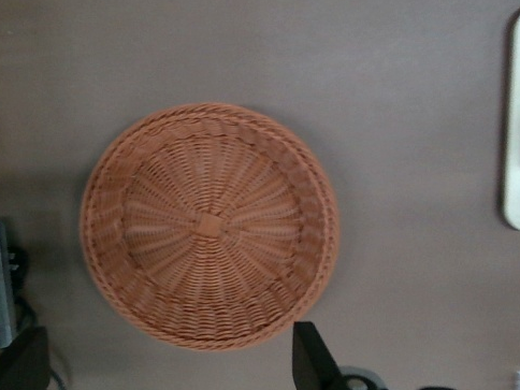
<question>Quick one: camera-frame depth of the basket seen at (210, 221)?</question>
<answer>51.7 cm</answer>
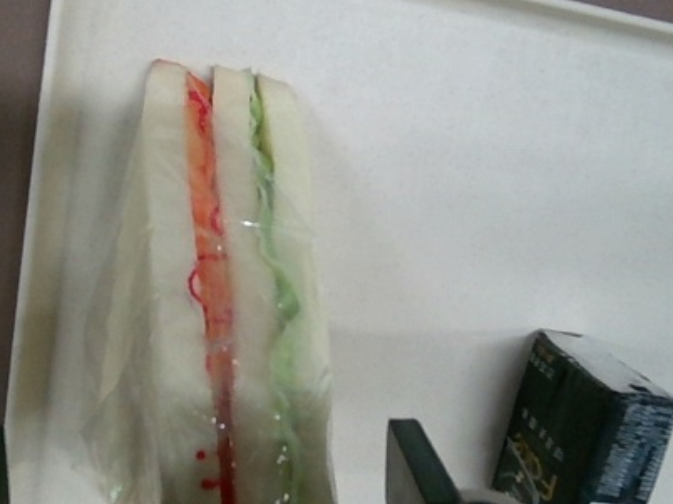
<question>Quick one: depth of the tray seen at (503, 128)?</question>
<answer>23.5 cm</answer>
